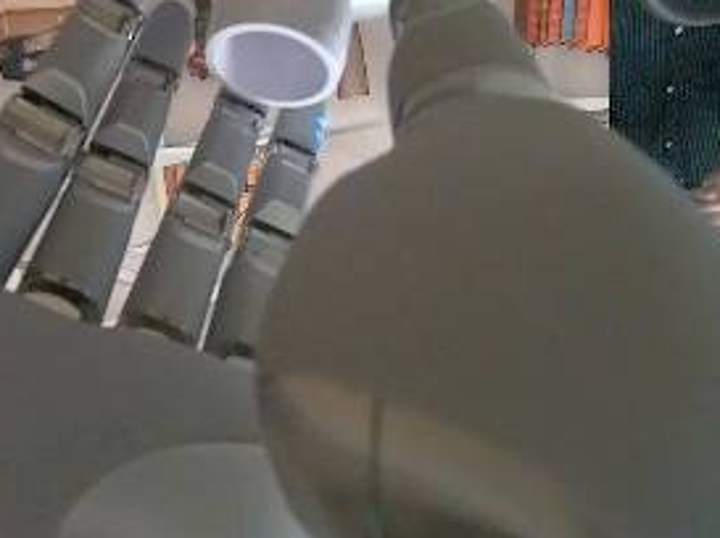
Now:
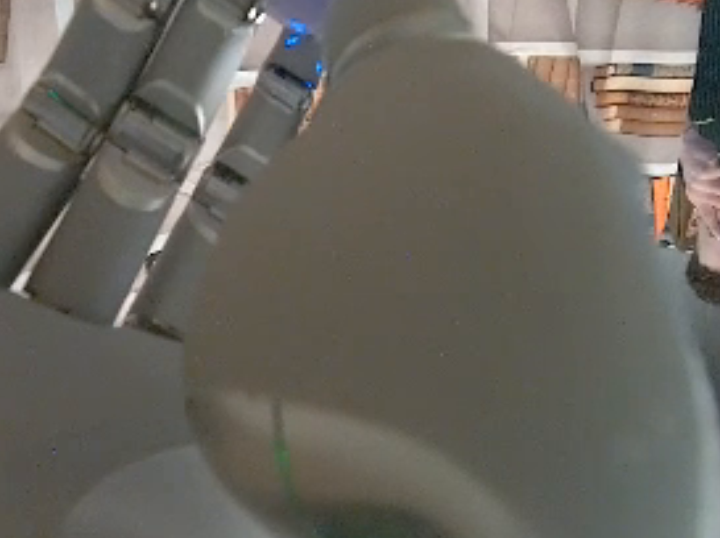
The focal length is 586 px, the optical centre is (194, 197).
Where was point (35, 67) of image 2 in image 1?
out of view
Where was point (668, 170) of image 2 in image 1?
hidden
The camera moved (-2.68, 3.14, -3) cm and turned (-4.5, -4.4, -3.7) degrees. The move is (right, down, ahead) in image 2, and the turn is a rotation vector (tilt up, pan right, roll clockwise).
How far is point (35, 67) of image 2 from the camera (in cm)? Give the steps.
Match in image 1: out of view, so can't triangulate
Depth by eye ≈ 56.2 cm
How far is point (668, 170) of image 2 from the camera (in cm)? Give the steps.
Match in image 1: hidden, so can't triangulate
Depth by eye ≈ 92.3 cm
